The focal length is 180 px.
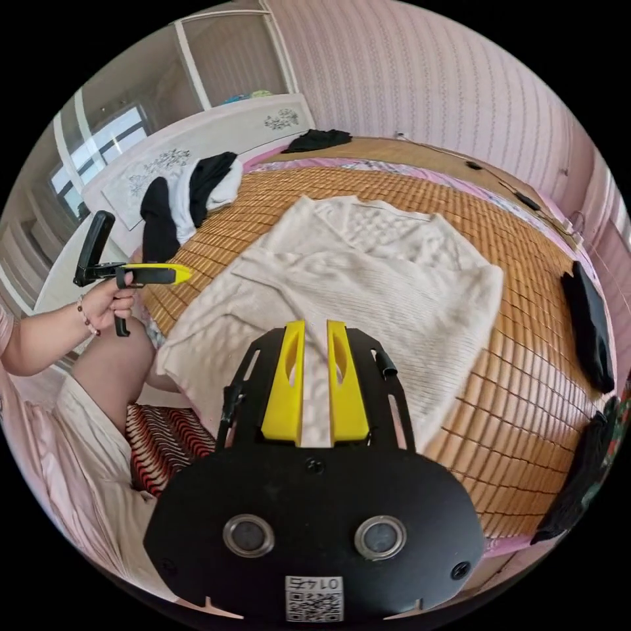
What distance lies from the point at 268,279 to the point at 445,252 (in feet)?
1.050

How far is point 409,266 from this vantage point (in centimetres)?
26.6

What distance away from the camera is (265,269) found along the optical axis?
31.4cm

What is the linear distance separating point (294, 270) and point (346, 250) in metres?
0.103

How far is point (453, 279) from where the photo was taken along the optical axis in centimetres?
24.0

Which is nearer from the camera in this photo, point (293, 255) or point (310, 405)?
point (310, 405)

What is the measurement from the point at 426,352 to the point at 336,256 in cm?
20.7

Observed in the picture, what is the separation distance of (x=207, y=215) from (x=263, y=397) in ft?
2.367

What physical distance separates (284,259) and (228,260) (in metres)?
0.149

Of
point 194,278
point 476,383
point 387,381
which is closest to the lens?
point 387,381

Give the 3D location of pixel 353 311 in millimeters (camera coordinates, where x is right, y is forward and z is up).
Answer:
(50, 243, 15)

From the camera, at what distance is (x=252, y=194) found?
57.2 cm

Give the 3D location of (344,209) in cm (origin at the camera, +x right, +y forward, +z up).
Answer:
(6.6, 39.0, 26.8)

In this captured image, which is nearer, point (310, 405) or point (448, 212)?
point (310, 405)

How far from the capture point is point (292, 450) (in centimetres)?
4.8

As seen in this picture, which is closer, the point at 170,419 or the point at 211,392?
the point at 211,392

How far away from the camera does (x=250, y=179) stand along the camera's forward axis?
2.353 feet

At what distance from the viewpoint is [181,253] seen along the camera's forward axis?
0.451 meters

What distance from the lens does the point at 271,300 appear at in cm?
27.5

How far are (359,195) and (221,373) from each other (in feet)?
1.740

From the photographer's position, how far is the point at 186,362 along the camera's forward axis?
0.250 m

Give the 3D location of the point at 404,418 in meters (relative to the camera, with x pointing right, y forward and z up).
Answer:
(0.034, 0.062, -0.038)

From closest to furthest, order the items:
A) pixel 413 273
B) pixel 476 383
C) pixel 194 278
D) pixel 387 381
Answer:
pixel 387 381 → pixel 476 383 → pixel 413 273 → pixel 194 278
